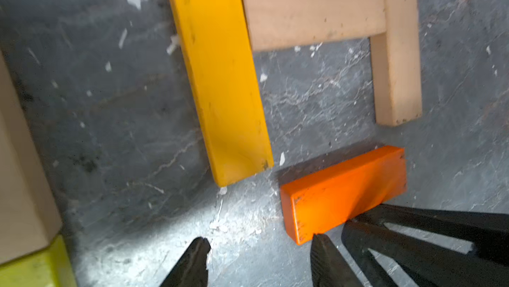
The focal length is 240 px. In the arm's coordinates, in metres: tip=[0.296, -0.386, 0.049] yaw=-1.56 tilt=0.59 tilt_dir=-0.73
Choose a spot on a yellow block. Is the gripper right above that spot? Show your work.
Yellow block: pixel (219, 73)
Going straight down, the gripper lands at: (232, 217)
Gap right in the image ≈ -0.010 m
Gap up in the image ≈ 0.069 m
Image right, in the arm's axes = (cos(yaw), sin(yaw)) = (cos(-1.56), sin(-1.56)) = (0.011, -1.000)
Image up, in the arm's axes = (-sin(yaw), cos(yaw)) = (1.000, 0.011)
Move = gap right × image right + gap up × image up = -0.010 × (0.011, -1.000) + 0.069 × (1.000, 0.011) = (0.069, 0.011) m
Goal = tip + move = (0.296, -0.386) + (0.069, 0.011) = (0.365, -0.375) m
Distance to move = √(0.069² + 0.011²) = 0.070 m
Lined up (within 0.02 m)? 0.070 ≥ 0.02, so no
